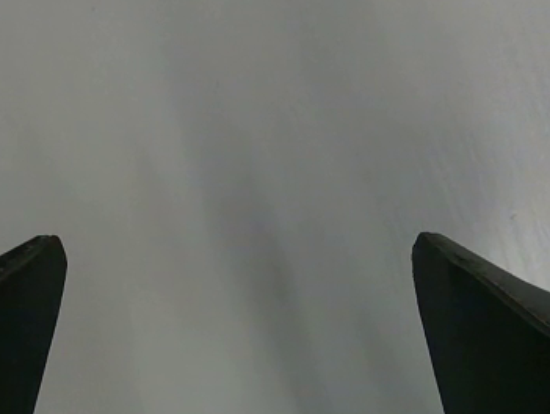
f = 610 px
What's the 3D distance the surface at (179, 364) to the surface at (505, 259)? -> approx. 16.0 cm
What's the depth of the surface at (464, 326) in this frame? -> approx. 11.9 cm
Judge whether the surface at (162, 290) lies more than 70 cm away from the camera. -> no
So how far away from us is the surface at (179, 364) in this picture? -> approx. 30.5 cm
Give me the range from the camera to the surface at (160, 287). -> approx. 30.4 cm
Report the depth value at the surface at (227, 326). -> approx. 29.7 cm
